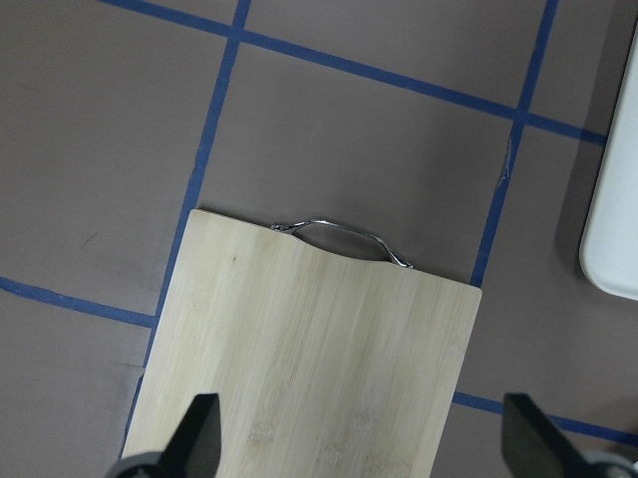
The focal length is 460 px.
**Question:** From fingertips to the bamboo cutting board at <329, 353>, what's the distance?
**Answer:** Close to 8.3 in.

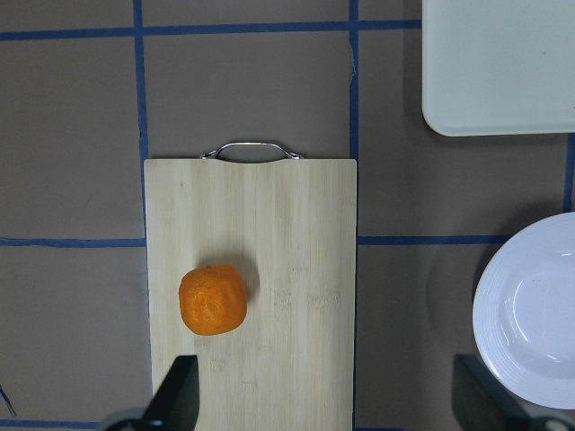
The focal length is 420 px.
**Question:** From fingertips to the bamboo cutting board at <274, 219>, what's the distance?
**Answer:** Close to 12.7 in.

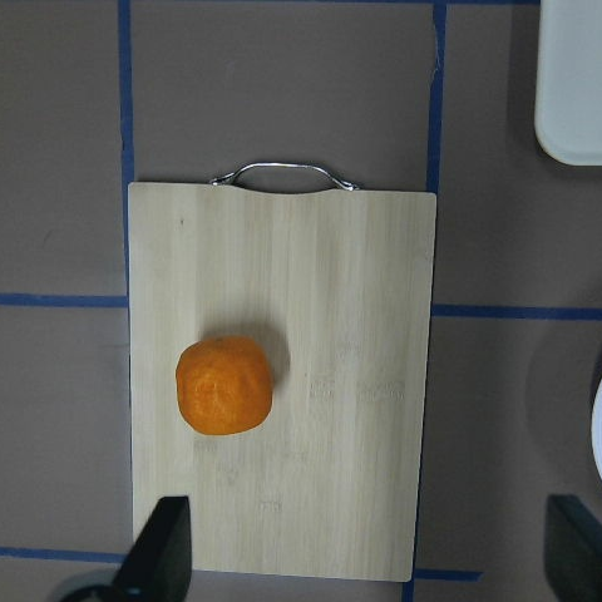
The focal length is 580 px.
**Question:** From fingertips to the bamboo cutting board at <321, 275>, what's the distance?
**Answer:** Close to 12.3 in.

